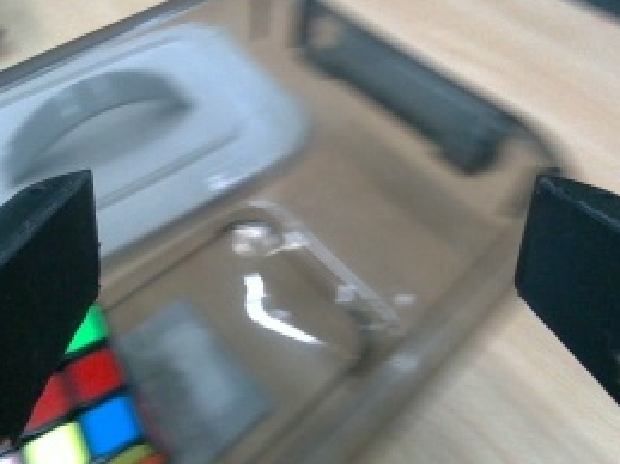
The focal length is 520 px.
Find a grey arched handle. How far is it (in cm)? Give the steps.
Pixel: (106, 92)
Opposite edges: (8, 149), (165, 79)
Size in pixels = √((165 - 8)² + (149 - 79)²) = 172 px
Actual size ≈ 11.7 cm
Depth = focal length · actual size / size in pixels = 520 · 11.7 / 172 = 35.4 cm
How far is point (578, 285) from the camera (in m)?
0.08
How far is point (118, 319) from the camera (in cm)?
26.0
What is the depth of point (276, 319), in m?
0.26
